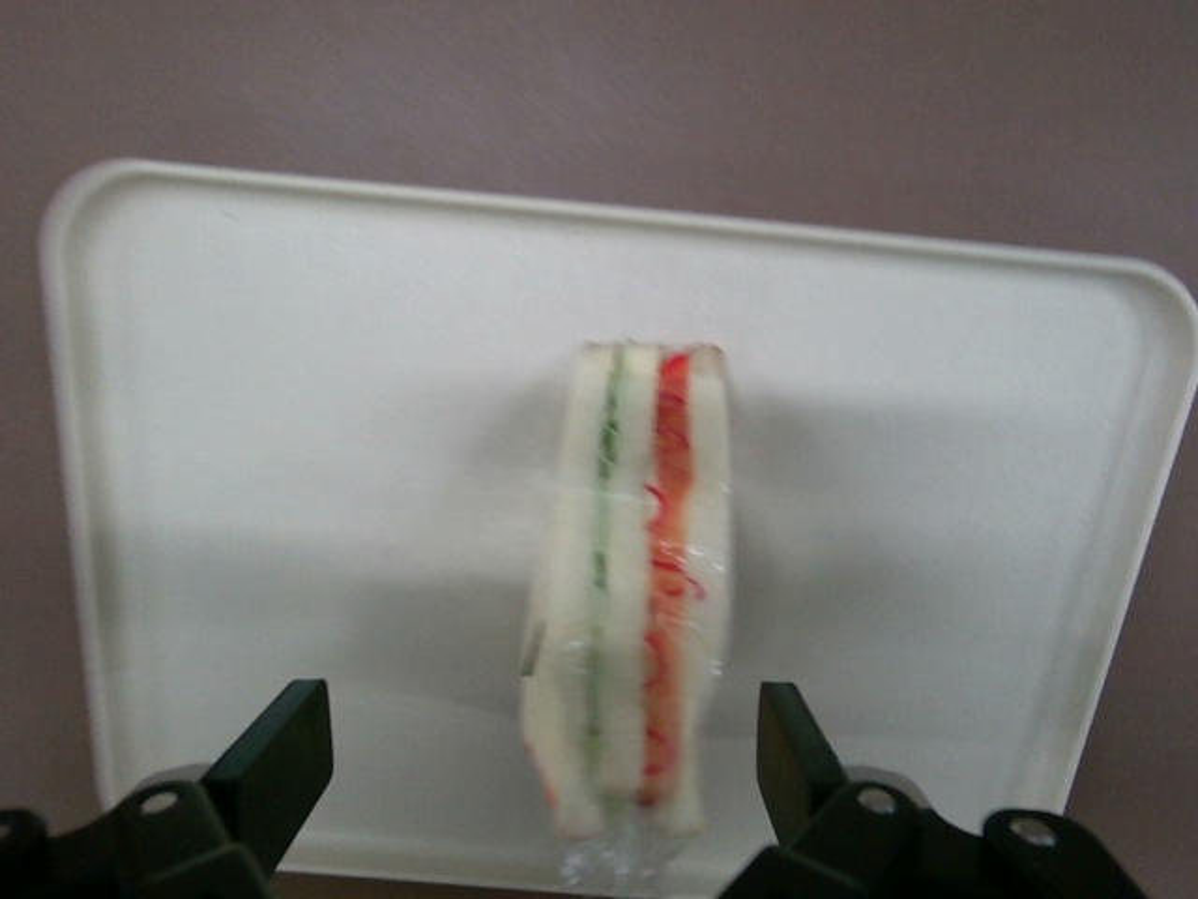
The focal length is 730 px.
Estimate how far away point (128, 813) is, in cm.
10.1
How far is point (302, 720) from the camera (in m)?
0.134
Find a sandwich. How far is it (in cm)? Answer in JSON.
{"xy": [635, 620], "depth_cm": 18.7}
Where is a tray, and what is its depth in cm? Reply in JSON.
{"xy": [281, 411], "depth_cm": 25.2}
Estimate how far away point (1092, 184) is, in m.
0.233
